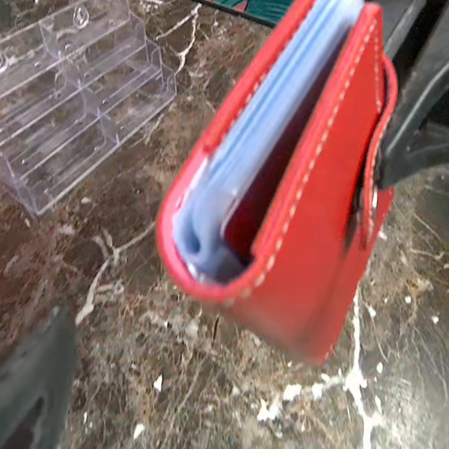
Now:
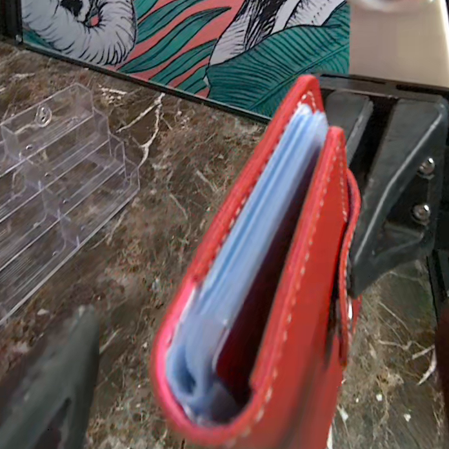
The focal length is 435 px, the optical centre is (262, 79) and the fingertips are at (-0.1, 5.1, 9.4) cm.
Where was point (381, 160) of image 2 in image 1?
[428, 54]
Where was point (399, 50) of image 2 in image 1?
out of view
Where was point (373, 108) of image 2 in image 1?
out of view
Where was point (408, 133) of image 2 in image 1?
out of view
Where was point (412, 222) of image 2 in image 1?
out of view
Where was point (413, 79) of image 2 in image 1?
out of view
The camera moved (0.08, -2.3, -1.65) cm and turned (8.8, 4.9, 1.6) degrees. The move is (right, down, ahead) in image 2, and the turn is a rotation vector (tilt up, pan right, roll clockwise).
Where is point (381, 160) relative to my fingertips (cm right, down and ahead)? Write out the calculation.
Match in image 1: (428, 54)
Lens distortion: small, but non-square pixels can throw off triangulation
Estimated depth ≈ 16.5 cm
Right of the camera ≈ 4.5 cm
Down from the camera ≈ 2.9 cm
Offset = (right, down, depth) - fingertips = (4.5, 2.9, 16.5) - (-0.1, 5.1, 9.4) = (4.6, -2.2, 7.1) cm
Is that point where the fingertips would close? no
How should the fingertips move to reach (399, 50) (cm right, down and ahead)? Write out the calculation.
Match in image 1: out of view, so can't triangulate
Estimated depth ≈ 19.4 cm
Right of the camera = (x - centre x) · depth / focal length = (399 - 262) · 19.4 / 435 = 6.1 cm
Down from the camera = (y - centre y) · depth / focal length = (50 - 79) · 19.4 / 435 = -1.3 cm
Offset = (right, down, depth) - fingertips = (6.1, -1.3, 19.4) - (-0.1, 5.1, 9.4) = (6.2, -6.4, 10.0) cm
Is that point where the fingertips would close? no
